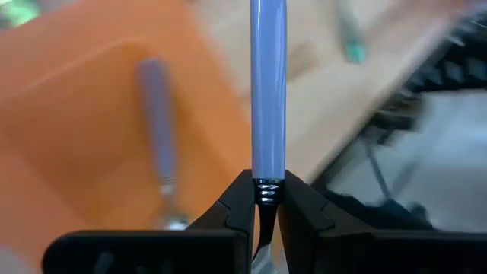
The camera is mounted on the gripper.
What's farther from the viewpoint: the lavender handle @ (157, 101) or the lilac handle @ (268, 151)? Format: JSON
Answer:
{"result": "lavender handle"}
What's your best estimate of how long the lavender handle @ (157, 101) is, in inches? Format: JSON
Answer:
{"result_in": 3.6}
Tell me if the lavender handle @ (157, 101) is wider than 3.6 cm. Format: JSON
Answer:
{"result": false}
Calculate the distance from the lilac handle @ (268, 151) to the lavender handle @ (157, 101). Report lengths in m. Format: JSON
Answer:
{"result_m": 0.129}
